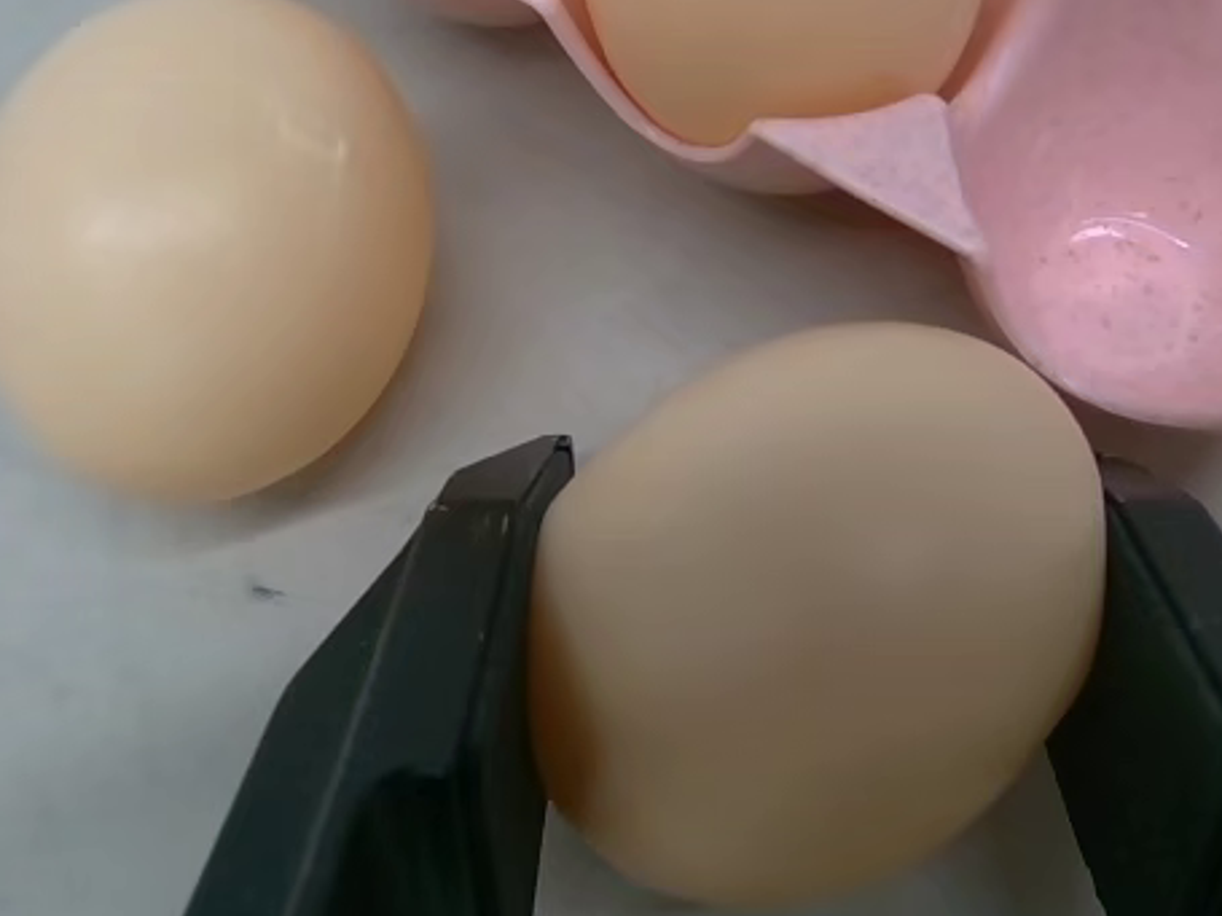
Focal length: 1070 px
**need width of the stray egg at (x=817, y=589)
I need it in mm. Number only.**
40

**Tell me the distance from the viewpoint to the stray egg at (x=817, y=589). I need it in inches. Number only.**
2.8

